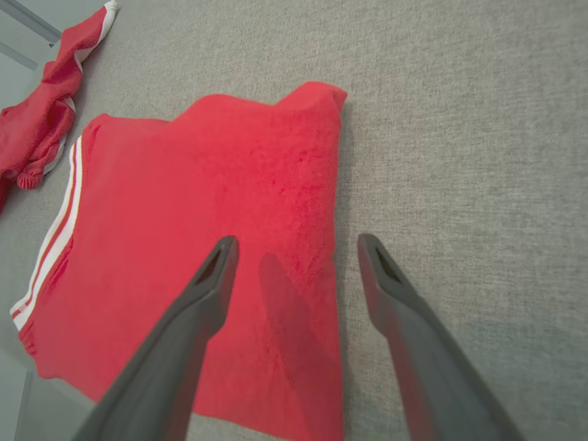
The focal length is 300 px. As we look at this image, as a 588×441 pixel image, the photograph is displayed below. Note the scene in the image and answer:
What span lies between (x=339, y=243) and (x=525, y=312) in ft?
0.25

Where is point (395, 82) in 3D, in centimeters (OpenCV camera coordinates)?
(5.1, -6.9, 15.1)

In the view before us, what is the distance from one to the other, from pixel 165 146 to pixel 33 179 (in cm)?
22.9

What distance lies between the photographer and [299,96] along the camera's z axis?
15.2 cm

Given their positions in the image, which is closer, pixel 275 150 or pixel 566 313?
pixel 566 313

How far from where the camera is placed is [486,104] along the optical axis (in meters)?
0.13

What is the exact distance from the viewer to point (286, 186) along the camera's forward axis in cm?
14.9

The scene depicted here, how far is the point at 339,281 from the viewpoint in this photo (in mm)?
147

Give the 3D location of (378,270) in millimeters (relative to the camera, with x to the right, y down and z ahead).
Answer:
(25, 15, 91)

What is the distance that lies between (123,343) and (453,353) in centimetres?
18.4

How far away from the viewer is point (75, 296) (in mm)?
202

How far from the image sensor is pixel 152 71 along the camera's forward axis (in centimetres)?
26.2

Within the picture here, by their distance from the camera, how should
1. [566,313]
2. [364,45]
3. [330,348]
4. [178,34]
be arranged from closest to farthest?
[566,313] < [330,348] < [364,45] < [178,34]

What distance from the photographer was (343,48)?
170mm

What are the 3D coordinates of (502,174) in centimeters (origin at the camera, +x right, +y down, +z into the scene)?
(8.4, -1.9, 12.2)

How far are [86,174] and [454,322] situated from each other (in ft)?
0.86

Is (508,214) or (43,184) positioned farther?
(43,184)

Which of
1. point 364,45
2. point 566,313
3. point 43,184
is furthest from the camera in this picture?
point 43,184

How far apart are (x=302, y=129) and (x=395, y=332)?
10.3 centimetres

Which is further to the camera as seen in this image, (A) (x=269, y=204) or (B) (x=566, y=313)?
(A) (x=269, y=204)

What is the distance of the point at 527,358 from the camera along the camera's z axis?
0.358 feet

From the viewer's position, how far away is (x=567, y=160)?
0.11 meters
